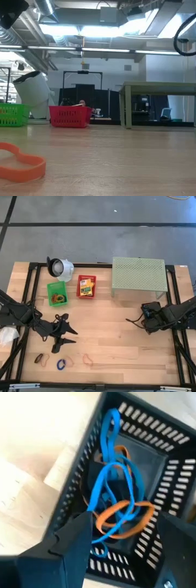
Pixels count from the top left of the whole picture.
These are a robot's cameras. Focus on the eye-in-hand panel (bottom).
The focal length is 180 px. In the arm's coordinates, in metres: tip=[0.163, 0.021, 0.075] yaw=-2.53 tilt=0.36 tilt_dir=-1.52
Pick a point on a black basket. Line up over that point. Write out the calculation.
Black basket: at (176, 452)
Spot straight below the gripper: (113, 508)
Gap right in the image ~ 0.080 m
Gap up in the image ~ 0.054 m
Image right, in the arm's axes = (cos(yaw), sin(yaw)) = (cos(-2.53), sin(-2.53)) = (-0.819, -0.574)
Image up, in the arm's axes = (-sin(yaw), cos(yaw)) = (0.574, -0.819)
Move = gap right * image right + gap up * image up = 0.080 * (-0.819, -0.574) + 0.054 * (0.574, -0.819) = (-0.035, -0.090) m
New position = tip + move = (0.163, 0.021) + (-0.035, -0.090) = (0.128, -0.069) m
Distance to move = sqrt((-0.035)**2 + (-0.090)**2) = 0.097 m
Lined up to begin with (within 0.02 m)? 0.097 >= 0.02, so no
